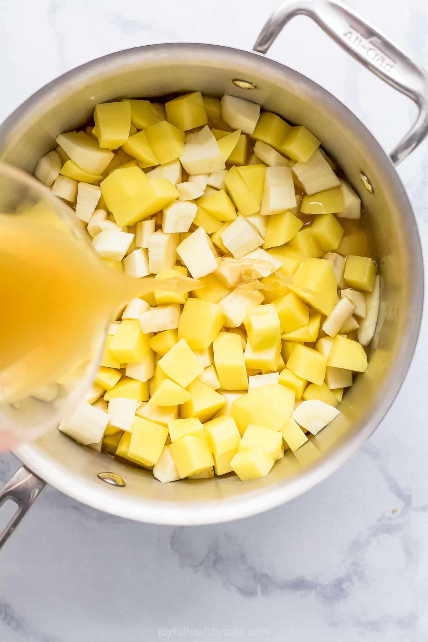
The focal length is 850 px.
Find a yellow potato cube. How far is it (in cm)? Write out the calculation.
Position in the image: (264, 407)
Endpoints: (230, 416), (294, 397)
Apparent size = √((294 − 230)² + (416 − 397)²) = 67 px
Physical size ≈ 4.0 cm
Depth = focal length × physical size ÷ apparent size = 850 × 4.0 ÷ 67 = 50.7 cm
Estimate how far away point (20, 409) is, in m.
0.452
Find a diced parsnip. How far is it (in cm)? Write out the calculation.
Position in the image: (370, 314)
Endpoints: (363, 345), (378, 274)
Apparent size = √((378 − 363)² + (345 − 274)²) = 73 px
Physical size ≈ 4.5 cm
Depth = focal length × physical size ÷ apparent size = 850 × 4.5 ÷ 73 = 52.4 cm
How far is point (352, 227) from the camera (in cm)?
54.1
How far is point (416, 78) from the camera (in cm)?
45.4
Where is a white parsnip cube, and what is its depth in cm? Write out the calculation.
Position in the image: (198, 253)
Endpoints: (192, 232), (204, 276)
Apparent size = √((204 − 192)² + (276 − 232)²) = 46 px
Physical size ≈ 2.8 cm
Depth = focal length × physical size ÷ apparent size = 850 × 2.8 ÷ 46 = 51.7 cm
